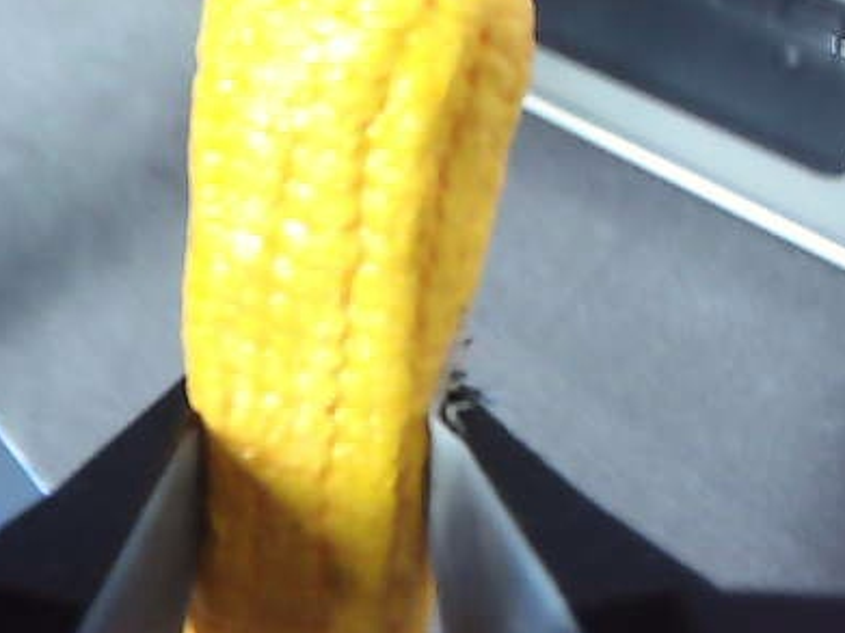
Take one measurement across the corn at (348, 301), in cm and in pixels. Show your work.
True size ~ 3.2 cm
Endpoints: (184, 288), (464, 311)
Size in the image = sqrt((464 - 184)**2 + (311 - 288)**2) = 281 px
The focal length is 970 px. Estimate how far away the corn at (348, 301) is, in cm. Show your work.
Distance = focal length * true size / size in the image = 970 * 3.2 / 281 = 11.0 cm
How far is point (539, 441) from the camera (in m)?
0.39
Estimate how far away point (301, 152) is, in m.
0.10
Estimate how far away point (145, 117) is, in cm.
53.4
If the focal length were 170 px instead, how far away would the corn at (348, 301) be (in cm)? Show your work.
Distance = focal length * true size / size in the image = 170 * 3.2 / 281 = 1.9 cm
